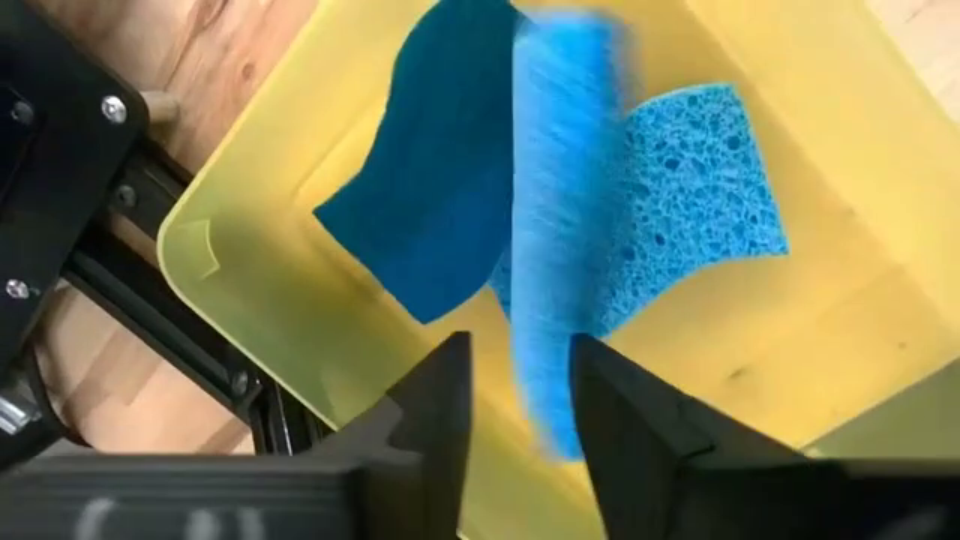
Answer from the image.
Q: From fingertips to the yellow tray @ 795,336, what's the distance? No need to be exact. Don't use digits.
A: Six inches
